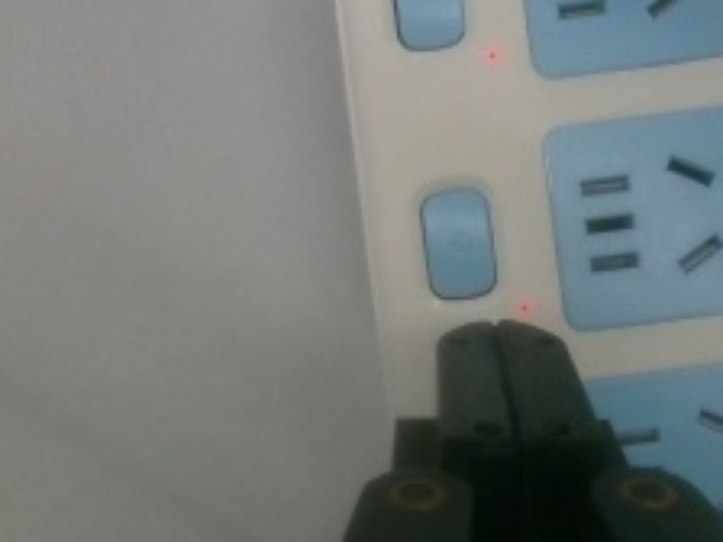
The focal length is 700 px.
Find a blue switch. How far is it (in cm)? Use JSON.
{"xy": [453, 243], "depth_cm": 11.8}
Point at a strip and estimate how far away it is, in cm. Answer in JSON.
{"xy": [572, 188], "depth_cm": 11.6}
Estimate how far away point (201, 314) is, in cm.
14.9
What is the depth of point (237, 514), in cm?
15.1
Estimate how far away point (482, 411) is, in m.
0.08
